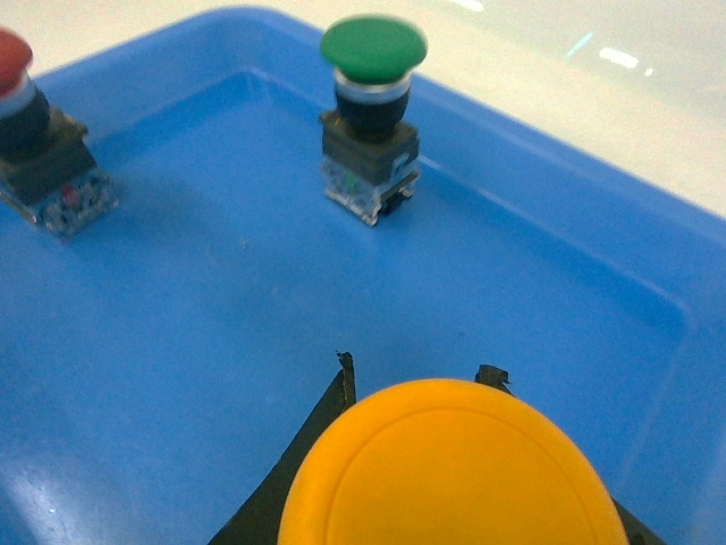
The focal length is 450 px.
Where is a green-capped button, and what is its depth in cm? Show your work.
Position in the image: (374, 50)
Edge pixels: (321, 49), (425, 49)
Apparent size = 425 − 321 = 104 px
Physical size ≈ 3.7 cm
Distance from the camera = focal length × physical size ÷ apparent size = 450 × 3.7 ÷ 104 = 16.0 cm
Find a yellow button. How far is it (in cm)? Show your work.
Position in the image: (432, 462)
Edge pixels: (304, 462), (587, 462)
Apparent size = 587 − 304 = 283 px
Physical size ≈ 4.2 cm
Distance from the camera = focal length × physical size ÷ apparent size = 450 × 4.2 ÷ 283 = 6.7 cm
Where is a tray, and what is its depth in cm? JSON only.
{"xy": [172, 337], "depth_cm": 17.0}
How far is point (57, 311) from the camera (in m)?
0.18
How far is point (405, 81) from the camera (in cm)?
16.2
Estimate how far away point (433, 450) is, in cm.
6.6
